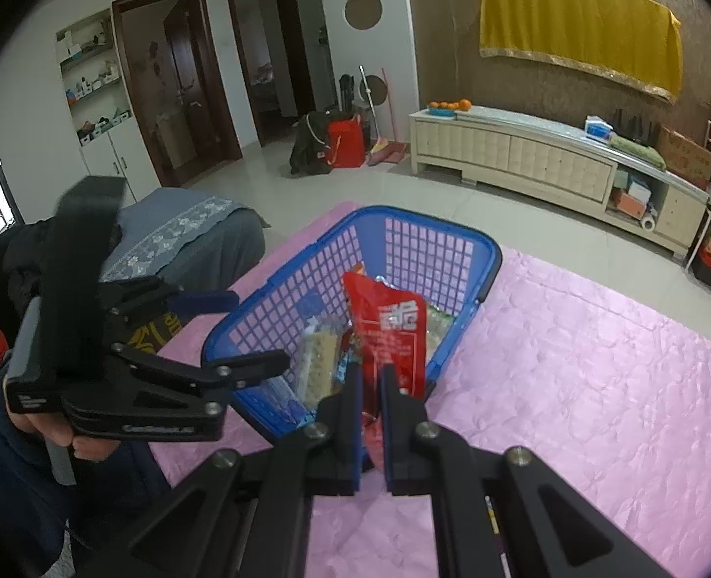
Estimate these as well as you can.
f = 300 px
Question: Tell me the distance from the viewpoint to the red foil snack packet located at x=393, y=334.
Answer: roughly 6 inches

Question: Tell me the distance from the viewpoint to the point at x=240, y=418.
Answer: roughly 12 inches

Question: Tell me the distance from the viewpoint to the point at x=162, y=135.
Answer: roughly 101 inches

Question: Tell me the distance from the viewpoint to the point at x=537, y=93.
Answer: roughly 47 inches

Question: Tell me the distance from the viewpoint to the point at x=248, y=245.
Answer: roughly 29 inches

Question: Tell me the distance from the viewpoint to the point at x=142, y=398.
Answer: roughly 4 inches

